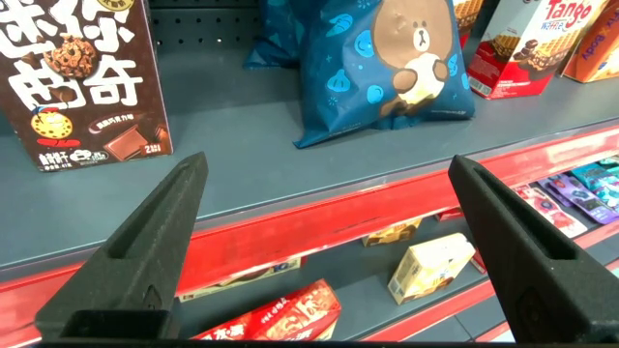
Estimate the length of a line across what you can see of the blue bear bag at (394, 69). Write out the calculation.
True span ≈ 15.0 cm
Edge pixels: (301, 73), (463, 67)
Span in the image = √((463 - 301)² + (73 - 67)²) = 162 px
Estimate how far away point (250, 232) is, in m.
0.214
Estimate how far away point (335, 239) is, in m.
0.246
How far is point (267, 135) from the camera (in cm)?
28.8
